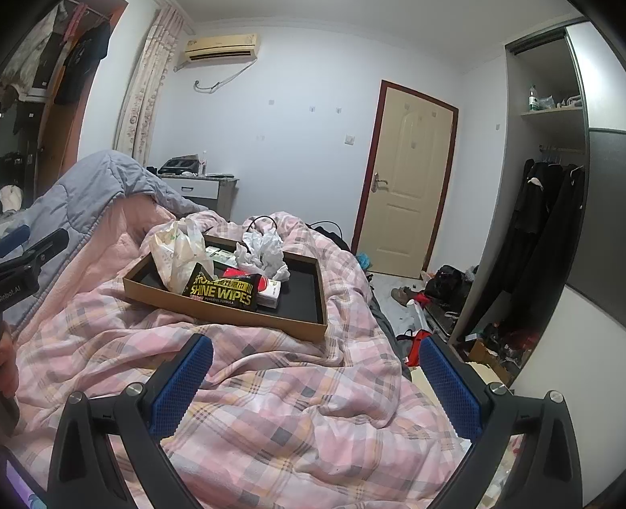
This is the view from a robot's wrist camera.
How much greater is the camera distance to the spot at x=403, y=185 than to the spot at x=179, y=254 (meters)?
1.875
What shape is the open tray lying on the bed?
Rectangular, with low sides.
Is it the case that the pink plaid quilt at x=283, y=401 is closer to the camera than the nightstand at x=199, y=190?
yes
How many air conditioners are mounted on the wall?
There is one air conditioner on the wall.
What depth would a depth sensor at the camera report for the spot at x=271, y=289 (meters)?
0.376
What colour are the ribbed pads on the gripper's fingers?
The ribbed pads are blue.
